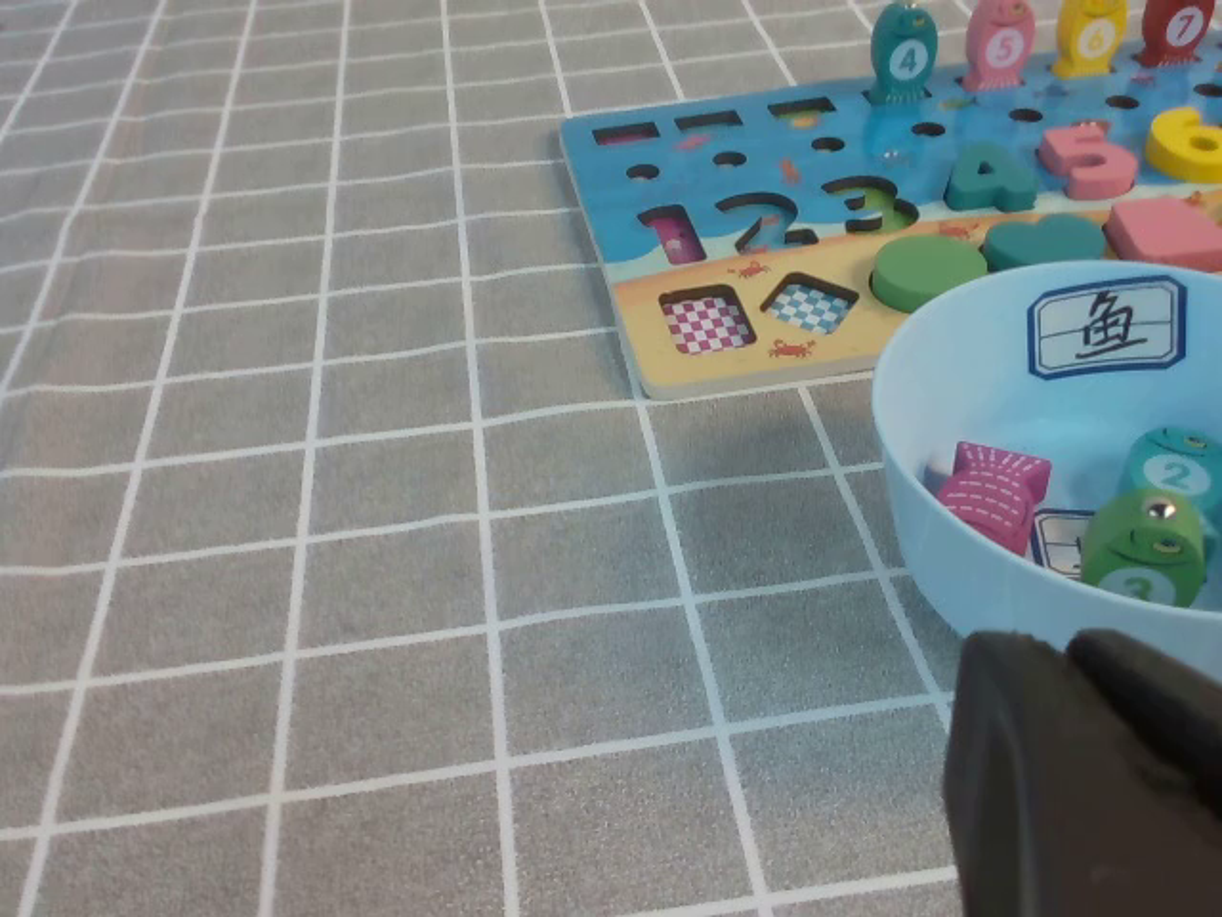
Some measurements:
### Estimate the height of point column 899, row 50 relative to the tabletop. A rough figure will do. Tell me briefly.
Its height is 1 inch.

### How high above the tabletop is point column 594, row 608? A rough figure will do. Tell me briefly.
Its height is 0 inches.

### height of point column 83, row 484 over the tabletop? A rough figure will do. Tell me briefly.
Its height is 0 inches.

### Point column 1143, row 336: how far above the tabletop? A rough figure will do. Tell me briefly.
It's 1 inch up.

